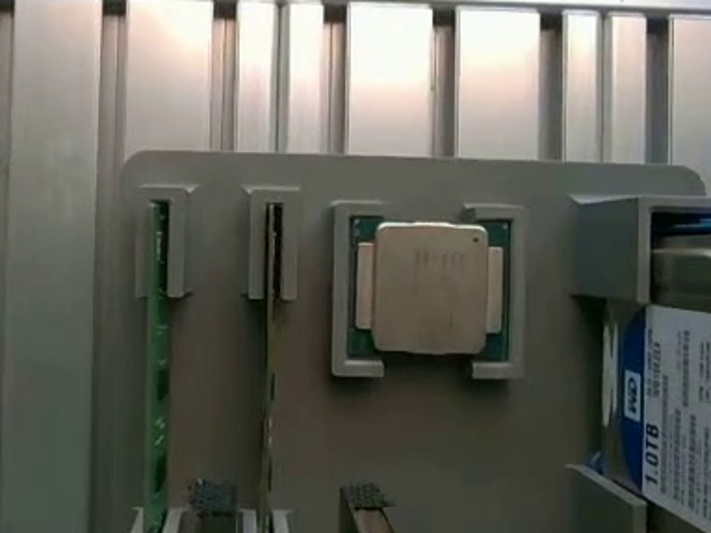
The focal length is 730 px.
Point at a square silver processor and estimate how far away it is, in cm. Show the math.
Location: (429, 262)
Endpoints: (429, 223), (429, 353)
Size in the image = 353 - 223 = 130 px
True size ≈ 4.3 cm
Distance from the camera = focal length * true size / size in the image = 730 * 4.3 / 130 = 24.1 cm
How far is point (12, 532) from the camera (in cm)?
25.5
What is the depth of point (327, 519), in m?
0.252
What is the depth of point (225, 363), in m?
0.253
